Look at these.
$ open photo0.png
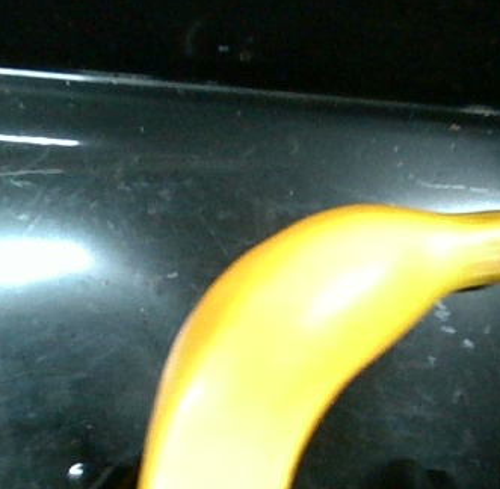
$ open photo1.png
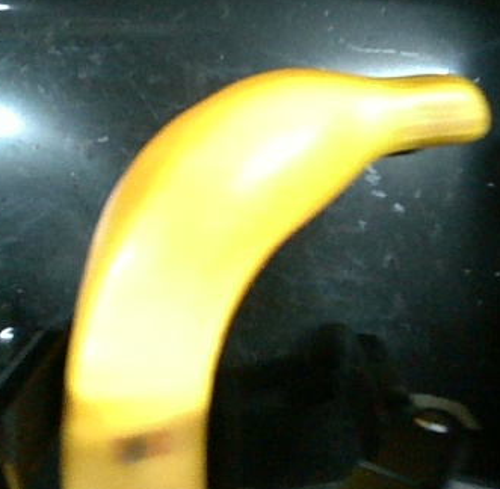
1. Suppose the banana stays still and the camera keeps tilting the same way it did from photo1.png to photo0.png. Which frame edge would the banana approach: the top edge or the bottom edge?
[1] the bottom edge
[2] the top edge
[1]
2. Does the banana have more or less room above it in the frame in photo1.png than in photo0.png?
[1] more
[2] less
[2]
